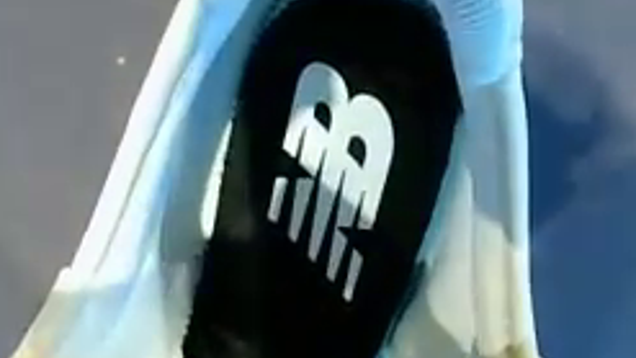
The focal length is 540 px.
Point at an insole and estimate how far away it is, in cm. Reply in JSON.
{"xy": [346, 112], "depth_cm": 13.2}
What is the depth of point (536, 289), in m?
0.182
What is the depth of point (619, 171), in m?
0.171
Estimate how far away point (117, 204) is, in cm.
11.4
